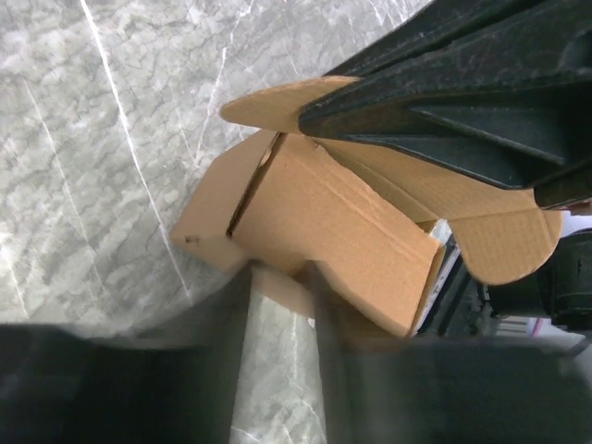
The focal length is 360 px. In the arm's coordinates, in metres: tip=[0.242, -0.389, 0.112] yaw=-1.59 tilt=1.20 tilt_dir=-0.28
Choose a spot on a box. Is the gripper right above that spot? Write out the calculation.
Box: pixel (274, 201)
Spot straight below the gripper: (280, 267)
Error right in the image ≈ -0.008 m
Error up in the image ≈ 0.025 m
Image right, in the arm's axes = (cos(yaw), sin(yaw)) = (cos(-1.59), sin(-1.59)) = (-0.019, -1.000)
Image up, in the arm's axes = (-sin(yaw), cos(yaw)) = (1.000, -0.019)
Move = error right × image right + error up × image up = -0.008 × (-0.019, -1.000) + 0.025 × (1.000, -0.019) = (0.025, 0.008) m
New position = tip + move = (0.242, -0.389) + (0.025, 0.008) = (0.267, -0.381) m
Length of the move = √(0.025² + 0.008²) = 0.026 m
Lined up (within 0.02 m)? 0.026 ≥ 0.02, so no
